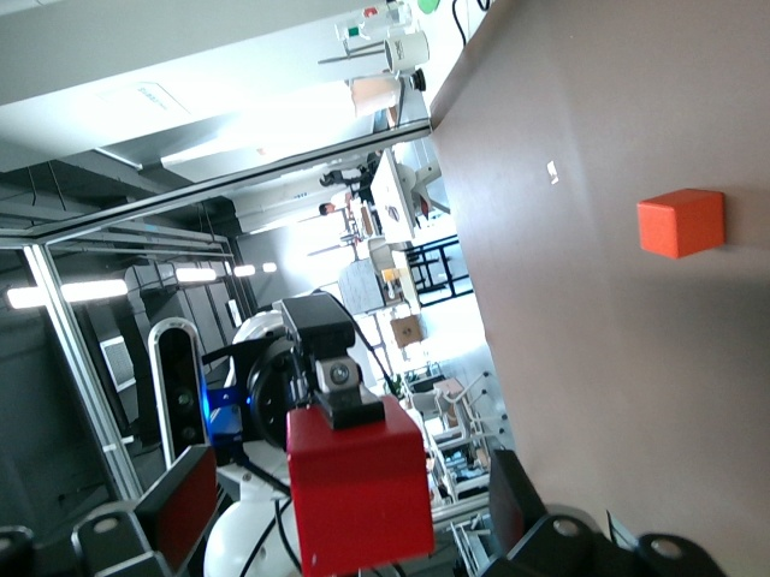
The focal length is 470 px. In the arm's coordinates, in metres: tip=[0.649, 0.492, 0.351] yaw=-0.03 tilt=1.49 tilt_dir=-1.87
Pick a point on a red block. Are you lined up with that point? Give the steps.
Red block: pixel (359, 487)
Where the gripper would land if lowered straight down: (370, 455)
Error right in the picture ≈ 0.009 m, ignoring height (the point only appears left of the landing spot because of the viewpoint)
Error up in the picture ≈ 0.002 m
Picture right, in the arm's axes = (cos(yaw), sin(yaw)) = (cos(-0.03), sin(-0.03)) = (1.000, -0.030)
Picture up, in the arm's axes = (-sin(yaw), cos(yaw)) = (0.030, 1.000)
Move = error right × picture right + error up × picture up = 0.009 × (1.000, -0.030) + 0.002 × (0.030, 1.000) = (0.009, 0.002) m
New position = tip + move = (0.649, 0.492) + (0.009, 0.002) = (0.658, 0.494) m
Distance to move = √(0.009² + 0.002²) = 0.009 m
Lined up (within 0.02 m)? 0.009 < 0.02, so yes
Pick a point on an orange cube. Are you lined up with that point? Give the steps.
Orange cube: pixel (682, 221)
Where the gripper would land if lowered straight down: (370, 455)
Error right in the picture ≈ -0.072 m, ignoring height (the point only appears right of the landing spot because of the viewpoint)
Error up in the picture ≈ -0.217 m, ignoring height (the point only appears above the landing spot because of the viewpoint)
Picture right, in the arm's axes = (cos(yaw), sin(yaw)) = (cos(-0.03), sin(-0.03)) = (1.000, -0.030)
Picture up, in the arm's axes = (-sin(yaw), cos(yaw)) = (0.030, 1.000)
Move = error right × picture right + error up × picture up = -0.072 × (1.000, -0.030) + (-0.217) × (0.030, 1.000) = (-0.079, -0.215) m
New position = tip + move = (0.649, 0.492) + (-0.079, -0.215) = (0.570, 0.277) m
Distance to move = √((-0.079)² + (-0.215)²) = 0.229 m
Lined up (within 0.02 m)? 0.229 ≥ 0.02, so no
